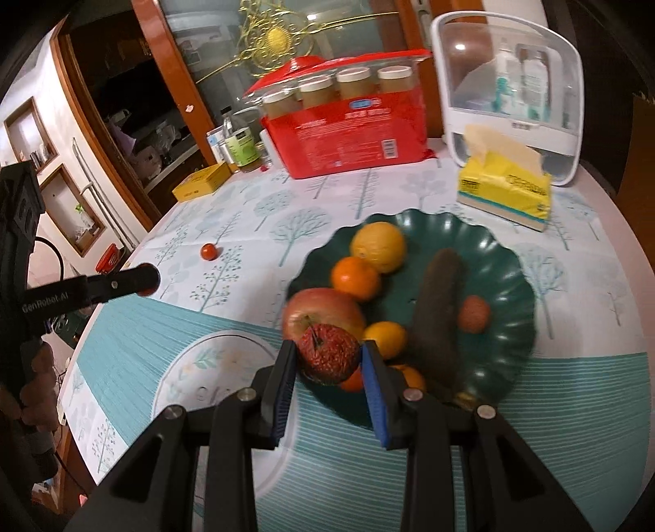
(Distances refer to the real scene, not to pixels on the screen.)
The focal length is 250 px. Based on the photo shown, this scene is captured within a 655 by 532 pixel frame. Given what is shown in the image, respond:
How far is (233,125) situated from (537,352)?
753 millimetres

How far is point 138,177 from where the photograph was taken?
108.9cm

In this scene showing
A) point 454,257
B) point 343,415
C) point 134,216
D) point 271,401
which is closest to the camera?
point 271,401

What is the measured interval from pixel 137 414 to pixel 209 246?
28.9cm

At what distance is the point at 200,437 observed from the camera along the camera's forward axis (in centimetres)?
6.3

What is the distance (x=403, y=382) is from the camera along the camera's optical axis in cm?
8.7

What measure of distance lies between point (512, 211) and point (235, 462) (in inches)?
14.26

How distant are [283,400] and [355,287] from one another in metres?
0.153

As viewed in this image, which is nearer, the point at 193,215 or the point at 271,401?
the point at 271,401

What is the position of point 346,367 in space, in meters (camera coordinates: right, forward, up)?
(0.009, 0.110, -0.039)

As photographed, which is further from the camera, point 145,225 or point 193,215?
point 145,225

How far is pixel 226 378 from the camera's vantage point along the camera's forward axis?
0.241 m

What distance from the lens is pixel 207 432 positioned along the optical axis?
63mm

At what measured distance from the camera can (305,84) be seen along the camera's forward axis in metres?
0.323

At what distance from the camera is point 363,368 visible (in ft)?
0.364

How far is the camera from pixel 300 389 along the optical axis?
21.5cm

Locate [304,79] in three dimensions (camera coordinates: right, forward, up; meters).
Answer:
(-0.040, 0.319, 0.342)

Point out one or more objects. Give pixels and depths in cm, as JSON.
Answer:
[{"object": "scalloped dark-green plate", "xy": [508, 262], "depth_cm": 20.4}, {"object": "speckled red stemmed fruit", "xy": [327, 352], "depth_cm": 11.0}]
